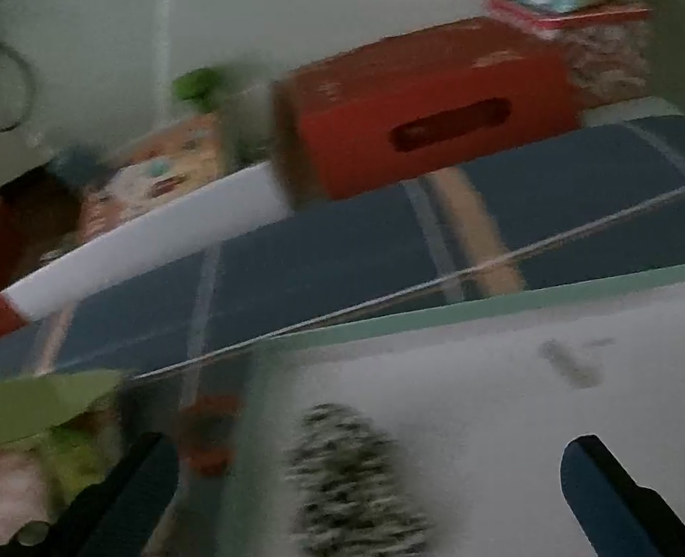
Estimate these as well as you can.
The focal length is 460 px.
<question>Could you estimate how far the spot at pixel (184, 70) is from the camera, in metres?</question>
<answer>The depth of the spot at pixel (184, 70) is 0.660 m.</answer>
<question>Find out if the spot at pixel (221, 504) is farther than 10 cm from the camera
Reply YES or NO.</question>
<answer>YES</answer>
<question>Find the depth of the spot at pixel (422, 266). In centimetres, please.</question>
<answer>The distance between the lens and the spot at pixel (422, 266) is 33.5 cm.</answer>
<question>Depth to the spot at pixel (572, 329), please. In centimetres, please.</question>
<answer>Seen from the camera, the spot at pixel (572, 329) lies at a depth of 24.8 cm.</answer>
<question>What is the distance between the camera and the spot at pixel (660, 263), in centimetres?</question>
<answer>The spot at pixel (660, 263) lies at roughly 25.9 cm from the camera.</answer>
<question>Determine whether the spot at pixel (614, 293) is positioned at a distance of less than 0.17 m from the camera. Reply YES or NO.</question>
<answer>NO</answer>
